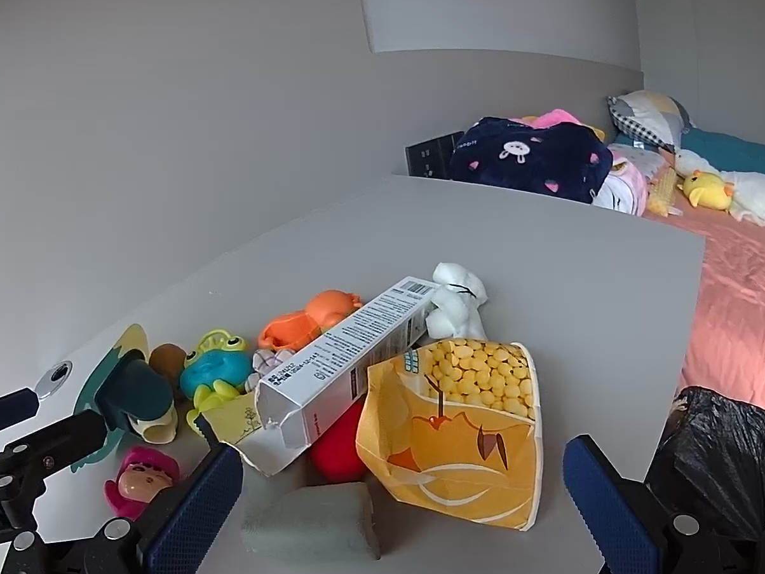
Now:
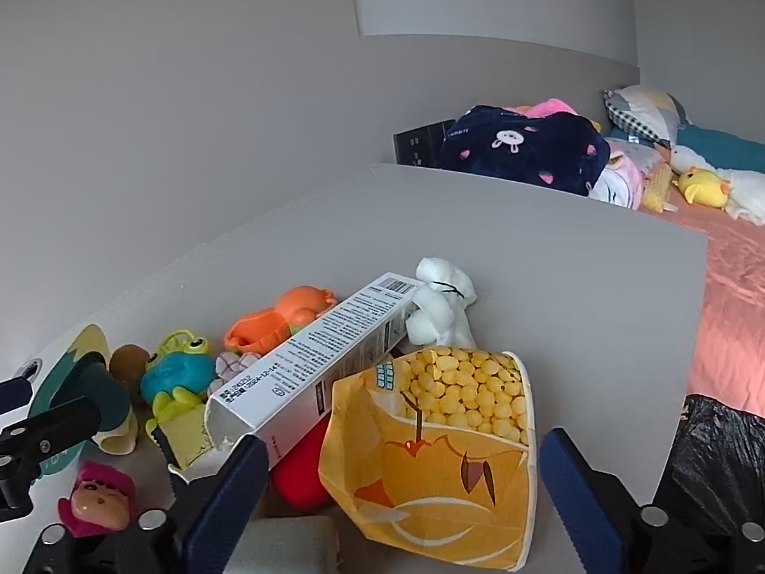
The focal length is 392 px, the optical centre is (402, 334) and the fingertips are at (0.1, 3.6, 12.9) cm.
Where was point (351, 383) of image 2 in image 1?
[382, 367]
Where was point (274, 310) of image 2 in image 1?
[306, 313]
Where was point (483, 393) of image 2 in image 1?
[495, 377]
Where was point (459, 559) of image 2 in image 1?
[477, 518]
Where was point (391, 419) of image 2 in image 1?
[417, 398]
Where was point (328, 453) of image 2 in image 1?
[364, 426]
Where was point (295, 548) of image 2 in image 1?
[331, 512]
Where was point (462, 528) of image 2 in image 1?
[480, 490]
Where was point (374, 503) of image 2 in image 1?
[404, 468]
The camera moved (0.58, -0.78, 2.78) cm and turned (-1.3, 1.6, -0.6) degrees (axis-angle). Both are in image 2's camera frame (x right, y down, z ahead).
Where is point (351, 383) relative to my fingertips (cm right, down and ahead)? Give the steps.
Match in image 1: (382, 367)
Lens distortion: small
Corrected for the turn = (382, 367) rotated by (1.3, -1.6, 0.6) degrees = (371, 358)
Parallax in y = 358 - 383 = -25 px
Pixels from centre = 358 - 334 = 24 px
Depth = (focal length * move down - pixels from centre * move ahead) / parallax = (392 * (-0.78) - 24 * 2.78) / (-25) = (-305.76 - 66.72) / (-25) = -372.48 / (-25) = 14.9 cm
Right of the camera = (x - centre x) * depth / focal length = (351 - 402) * 14.9 / 392 = -1.9 cm
Down from the camera = (y - centre y) * depth / focal length = (383 - 334) * 14.9 / 392 = 1.9 cm
From the fingertips = (right, down, depth) - fingertips = (-1.9, 1.9, 14.9) - (0.1, 3.6, 12.9) = (-2.0, -1.7, 2.0) cm
If I closed now, would that point be between the fingertips? no
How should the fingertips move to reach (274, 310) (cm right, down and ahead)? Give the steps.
Match in image 1: (306, 313)
Lens distortion: too large to triangulate
Depth by eye: about 24.0 cm
Right of the camera: about -8.1 cm
Down from the camera: about -1.5 cm
From the fingertips = (right, down, depth) - fingertips = (-8.1, -1.5, 24.0) - (0.1, 3.6, 12.9) = (-8.2, -5.1, 11.1) cm
If I closed now, would that point be between the fingertips? no
